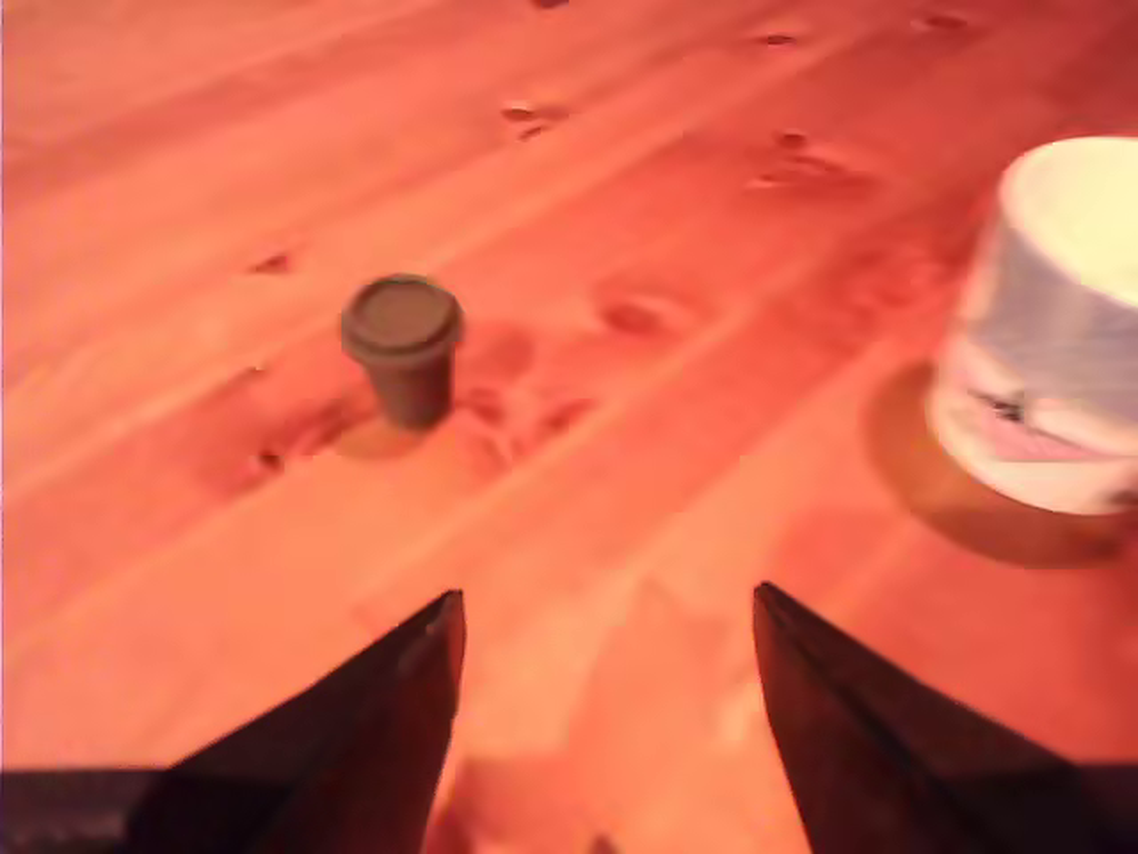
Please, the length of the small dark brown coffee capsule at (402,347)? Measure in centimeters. around 4.8 cm
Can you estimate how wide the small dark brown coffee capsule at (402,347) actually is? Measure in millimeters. around 32 mm
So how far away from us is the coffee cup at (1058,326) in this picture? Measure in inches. around 7.9 in
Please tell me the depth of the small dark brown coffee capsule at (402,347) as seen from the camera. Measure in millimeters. around 232 mm
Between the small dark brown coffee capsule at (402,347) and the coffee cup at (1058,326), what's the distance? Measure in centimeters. around 17.3 cm
